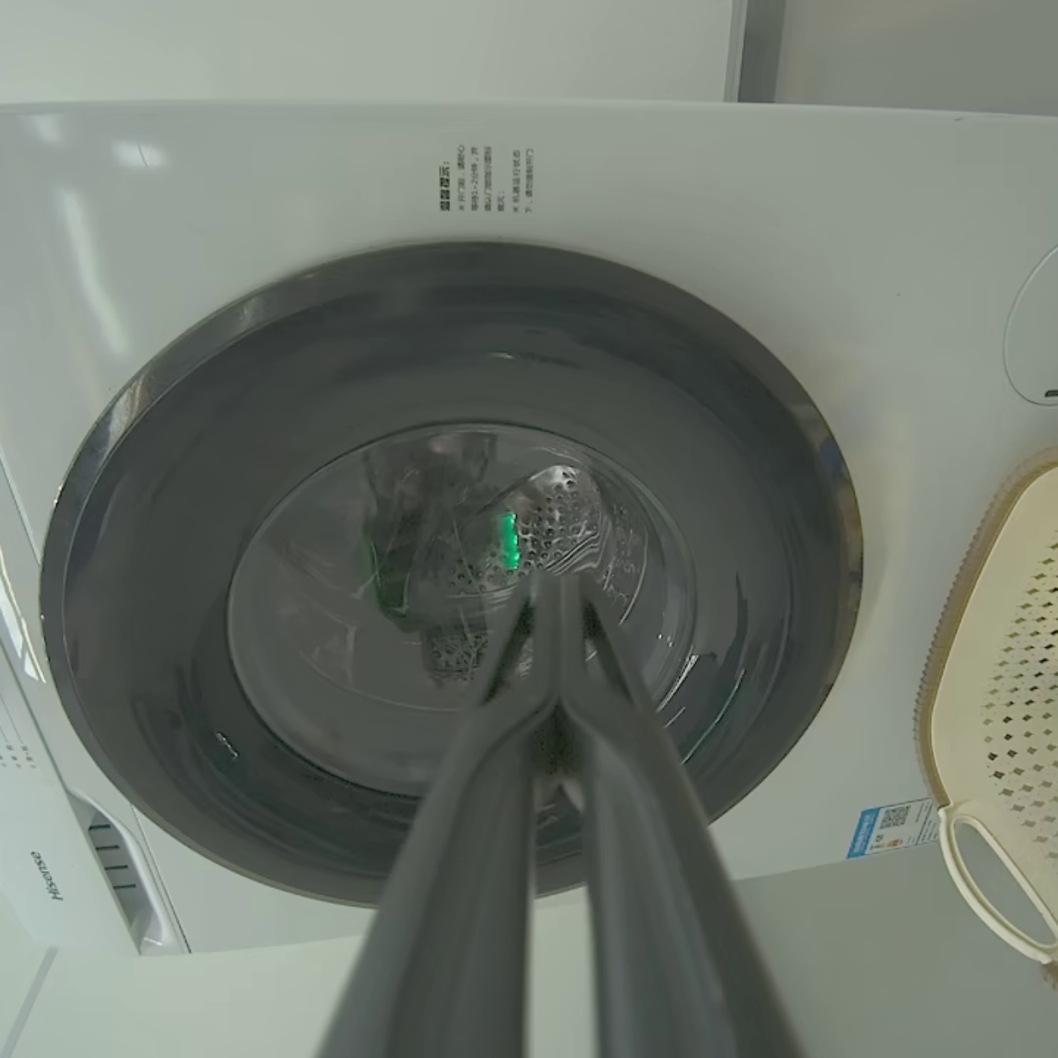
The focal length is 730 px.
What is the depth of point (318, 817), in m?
0.48
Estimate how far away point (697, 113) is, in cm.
31.9
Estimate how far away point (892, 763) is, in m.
0.56
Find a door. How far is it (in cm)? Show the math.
Pixel: (152, 588)
Opposite edges: (48, 656), (840, 461)
Apparent span = √((840 − 48)² + (656 − 461)²) = 816 px
True span ≈ 41.4 cm
Distance from the camera = focal length × true span ÷ apparent span = 730 × 41.4 ÷ 816 = 37.0 cm
